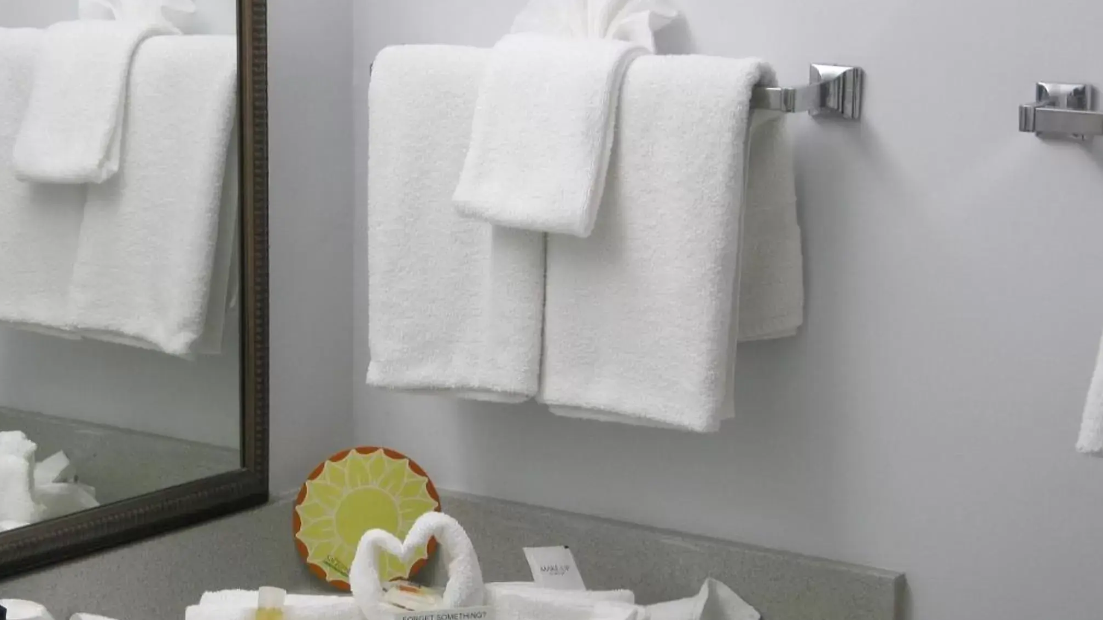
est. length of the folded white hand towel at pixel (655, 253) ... 0.27 m.
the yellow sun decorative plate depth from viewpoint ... 2.06 m.
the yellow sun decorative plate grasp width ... 0.12 m.
